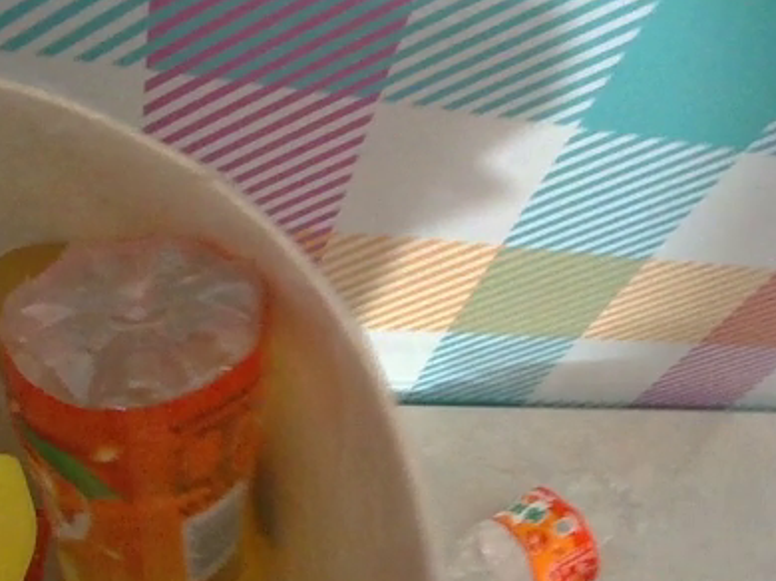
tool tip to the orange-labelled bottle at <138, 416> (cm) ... 9.7
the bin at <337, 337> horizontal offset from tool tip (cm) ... 1.9 to the left
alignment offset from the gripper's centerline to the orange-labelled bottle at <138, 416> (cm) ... 6.0 to the left and 4.3 down
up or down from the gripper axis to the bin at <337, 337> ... down
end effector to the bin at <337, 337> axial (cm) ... 8.4
